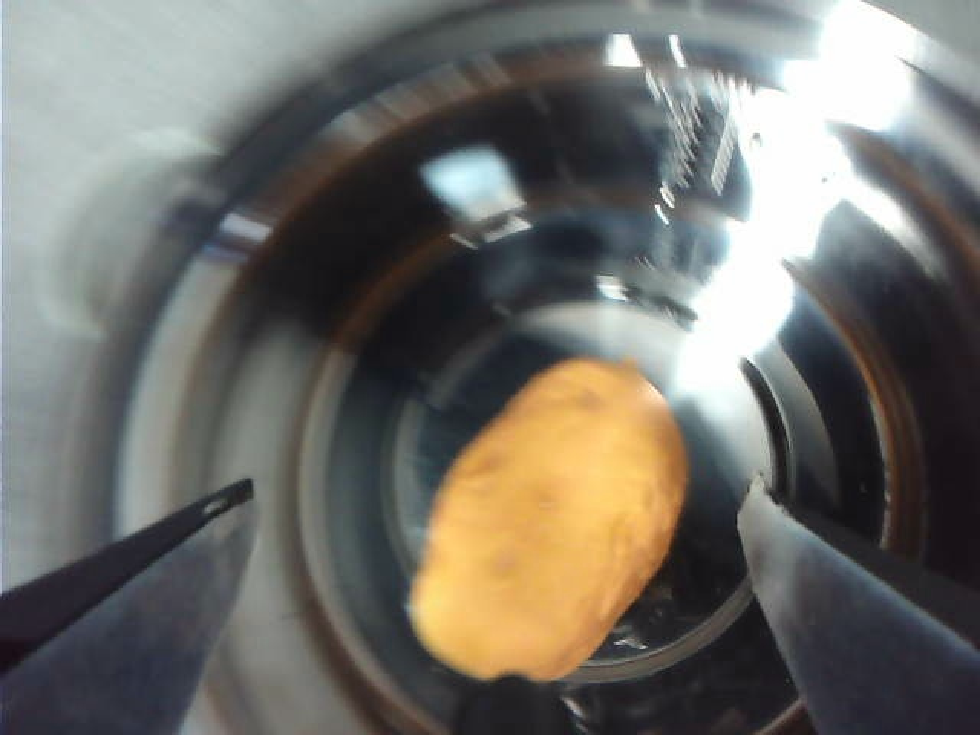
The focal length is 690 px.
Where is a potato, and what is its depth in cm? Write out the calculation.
Position in the image: (556, 512)
Opposite edges: (443, 661), (653, 390)
Size in pixels = √((653 - 443)² + (661 - 390)²) = 343 px
Physical size ≈ 8.9 cm
Depth = focal length × physical size / size in pixels = 690 × 8.9 / 343 = 17.9 cm
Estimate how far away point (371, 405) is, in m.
0.25
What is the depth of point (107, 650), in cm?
8.7
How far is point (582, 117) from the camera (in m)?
0.20
